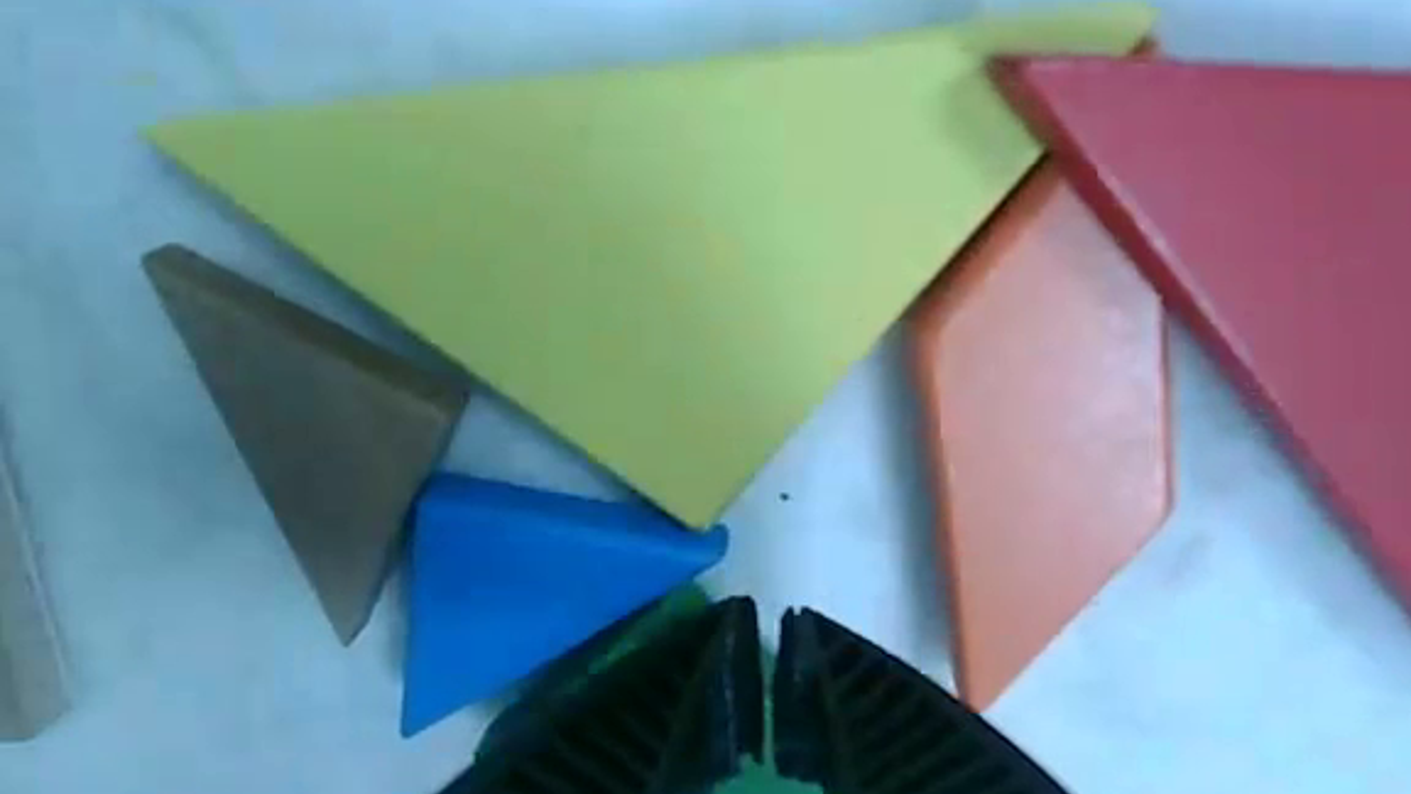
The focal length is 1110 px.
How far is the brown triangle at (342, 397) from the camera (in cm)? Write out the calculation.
True size ≈ 2.2 cm
Endpoints: (239, 453), (411, 360)
Size in pixels = √((411 - 239)² + (453 - 360)²) = 196 px
Distance = focal length · true size / size in pixels = 1110 · 2.2 / 196 = 12.5 cm
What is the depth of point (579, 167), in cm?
10.8
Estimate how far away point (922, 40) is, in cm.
10.1
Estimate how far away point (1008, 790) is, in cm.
9.8
